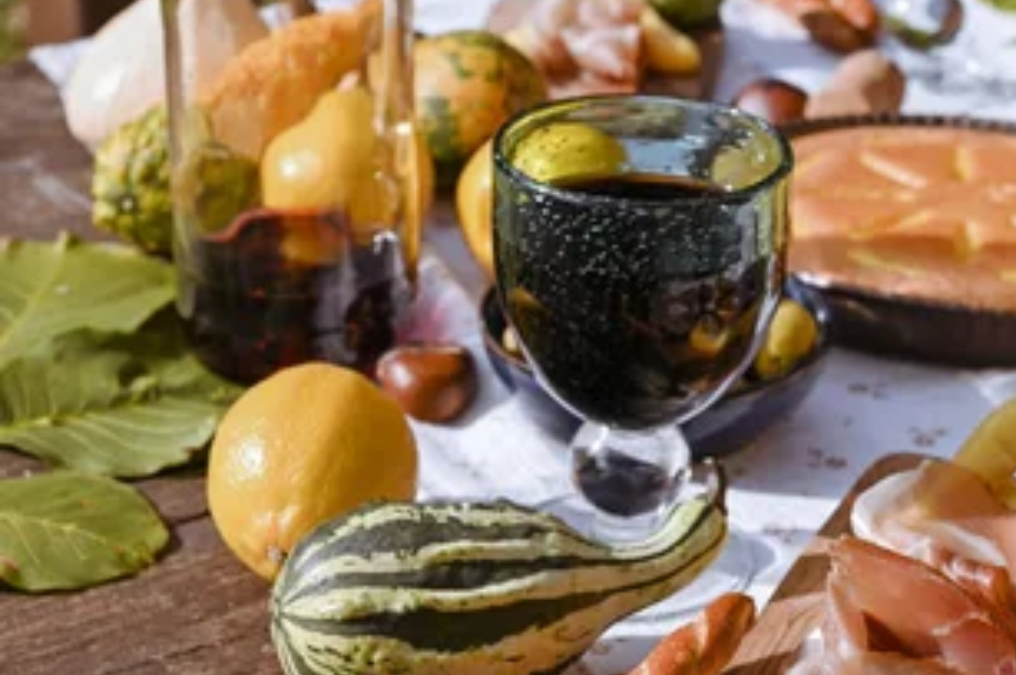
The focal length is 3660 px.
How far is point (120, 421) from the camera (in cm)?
115.4
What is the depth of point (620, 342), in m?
1.022
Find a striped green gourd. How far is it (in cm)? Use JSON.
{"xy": [464, 600], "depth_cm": 97.9}
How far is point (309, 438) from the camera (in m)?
1.049
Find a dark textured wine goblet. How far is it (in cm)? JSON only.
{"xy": [637, 276], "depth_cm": 101.2}
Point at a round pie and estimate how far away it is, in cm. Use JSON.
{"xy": [984, 220], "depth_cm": 124.5}
